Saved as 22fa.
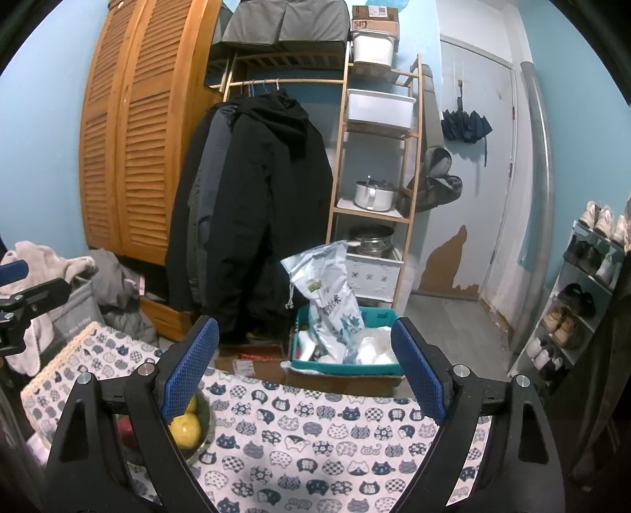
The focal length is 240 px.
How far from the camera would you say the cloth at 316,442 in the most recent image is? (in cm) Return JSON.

{"answer_cm": 37.7}

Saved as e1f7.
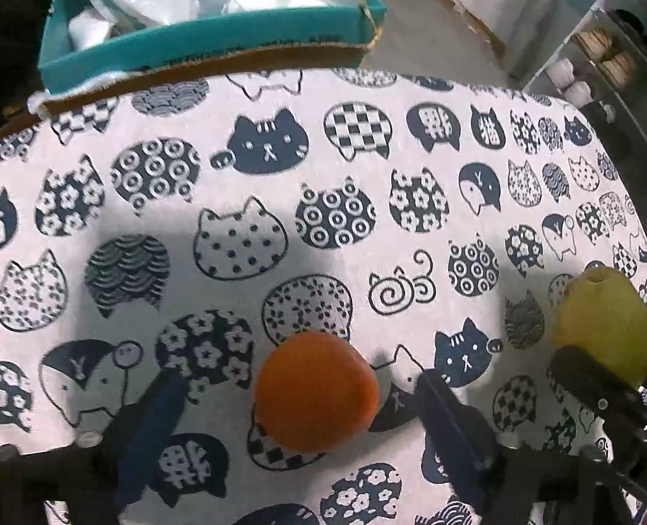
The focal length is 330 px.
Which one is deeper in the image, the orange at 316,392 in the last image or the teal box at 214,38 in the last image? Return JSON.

{"answer": "teal box"}

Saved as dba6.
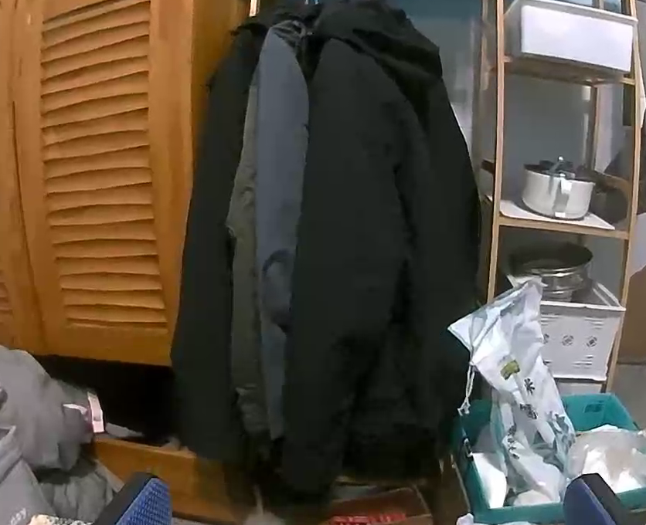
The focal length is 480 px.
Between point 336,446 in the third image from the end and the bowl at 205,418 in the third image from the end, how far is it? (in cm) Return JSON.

{"answer_cm": 26.2}

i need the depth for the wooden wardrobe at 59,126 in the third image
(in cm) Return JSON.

{"answer_cm": 73.0}

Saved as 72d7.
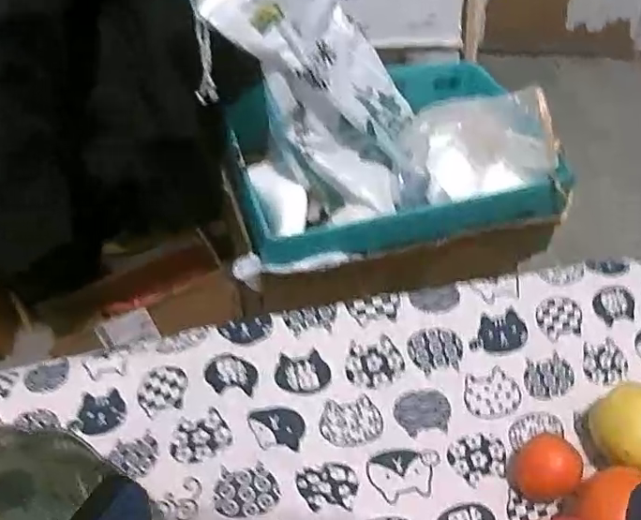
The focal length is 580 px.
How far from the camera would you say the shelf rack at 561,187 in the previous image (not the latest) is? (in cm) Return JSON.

{"answer_cm": 81.7}

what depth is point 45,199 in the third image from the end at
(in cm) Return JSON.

{"answer_cm": 11.5}

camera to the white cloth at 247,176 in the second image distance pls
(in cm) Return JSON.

{"answer_cm": 15.0}

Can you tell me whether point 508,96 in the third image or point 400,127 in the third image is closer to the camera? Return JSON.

{"answer": "point 400,127 in the third image"}

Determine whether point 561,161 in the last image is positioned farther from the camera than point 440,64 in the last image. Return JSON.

{"answer": false}

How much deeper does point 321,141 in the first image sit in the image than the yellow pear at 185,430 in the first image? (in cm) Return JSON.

{"answer_cm": 64.8}

